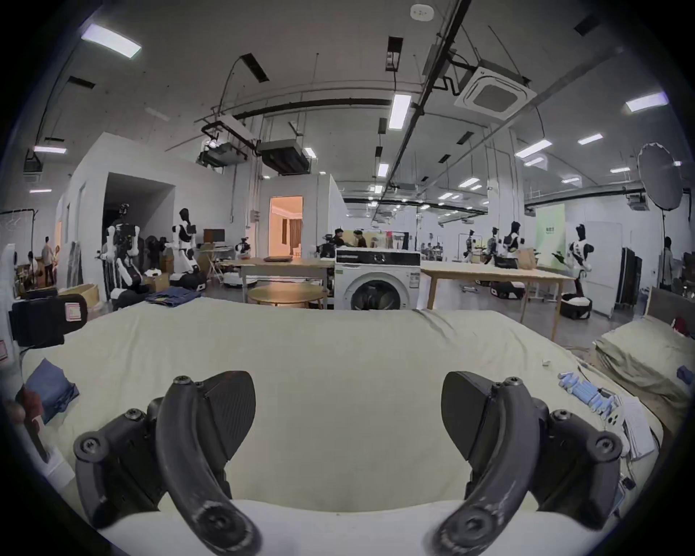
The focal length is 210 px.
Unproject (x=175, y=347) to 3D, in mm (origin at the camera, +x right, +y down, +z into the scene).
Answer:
(-525, 212, 460)

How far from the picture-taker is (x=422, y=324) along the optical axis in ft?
2.53

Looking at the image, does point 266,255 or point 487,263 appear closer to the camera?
point 487,263

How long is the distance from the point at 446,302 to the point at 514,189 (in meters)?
4.97

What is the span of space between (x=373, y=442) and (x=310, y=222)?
6340mm

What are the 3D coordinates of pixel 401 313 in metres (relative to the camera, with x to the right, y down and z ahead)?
(0.248, 0.164, 0.920)

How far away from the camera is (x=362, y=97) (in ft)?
12.01

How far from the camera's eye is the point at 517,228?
312.1 cm

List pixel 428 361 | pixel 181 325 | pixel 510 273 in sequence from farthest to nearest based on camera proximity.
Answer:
1. pixel 510 273
2. pixel 181 325
3. pixel 428 361

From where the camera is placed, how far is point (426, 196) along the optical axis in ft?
25.41

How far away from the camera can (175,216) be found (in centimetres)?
354.5

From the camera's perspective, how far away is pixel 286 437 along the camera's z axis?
26.4cm

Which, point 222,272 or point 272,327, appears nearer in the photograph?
point 272,327

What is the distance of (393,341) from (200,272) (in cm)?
382.5

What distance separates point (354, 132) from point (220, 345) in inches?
318.70

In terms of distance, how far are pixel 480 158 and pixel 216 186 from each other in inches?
348.80

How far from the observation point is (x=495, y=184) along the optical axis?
495.7 cm

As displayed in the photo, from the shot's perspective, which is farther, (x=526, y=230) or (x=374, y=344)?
(x=526, y=230)

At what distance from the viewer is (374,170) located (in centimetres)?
815.6

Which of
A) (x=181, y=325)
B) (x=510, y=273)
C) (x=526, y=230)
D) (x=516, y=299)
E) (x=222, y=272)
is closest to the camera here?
(x=181, y=325)

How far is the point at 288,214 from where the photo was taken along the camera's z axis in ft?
21.58

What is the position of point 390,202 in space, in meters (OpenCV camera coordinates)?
(1.684, -2.949, 7.618)

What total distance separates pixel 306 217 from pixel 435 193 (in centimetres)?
545.1
